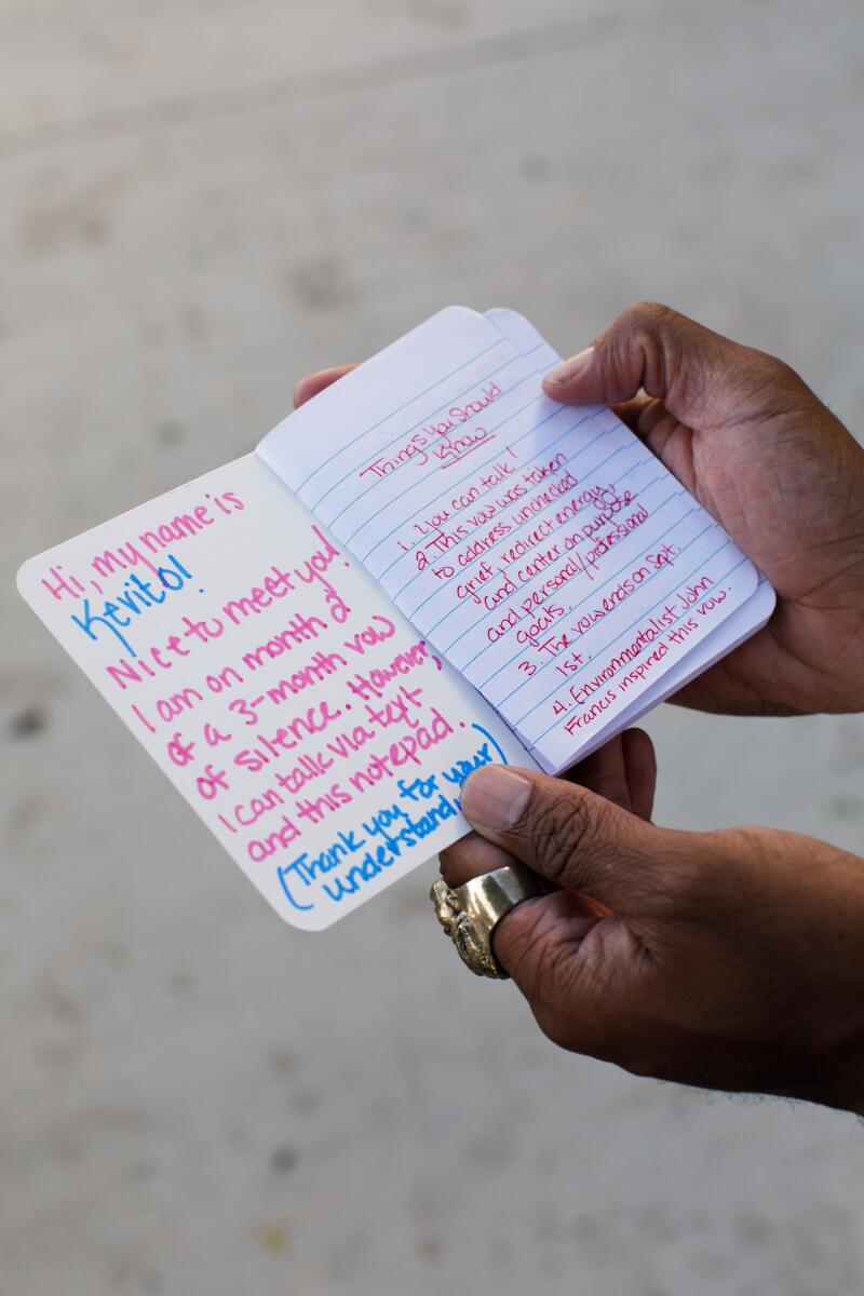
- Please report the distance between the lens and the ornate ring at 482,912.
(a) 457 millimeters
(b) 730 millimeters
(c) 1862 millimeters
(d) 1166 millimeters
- a
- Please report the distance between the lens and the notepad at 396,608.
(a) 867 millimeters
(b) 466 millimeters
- b
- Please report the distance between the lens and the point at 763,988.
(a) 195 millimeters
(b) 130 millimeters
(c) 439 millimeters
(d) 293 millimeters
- c
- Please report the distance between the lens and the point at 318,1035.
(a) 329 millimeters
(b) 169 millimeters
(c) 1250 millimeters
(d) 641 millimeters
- d
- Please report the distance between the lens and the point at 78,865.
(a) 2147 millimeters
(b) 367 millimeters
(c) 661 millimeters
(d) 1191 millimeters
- c
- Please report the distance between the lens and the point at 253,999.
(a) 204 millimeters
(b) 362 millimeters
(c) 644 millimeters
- c
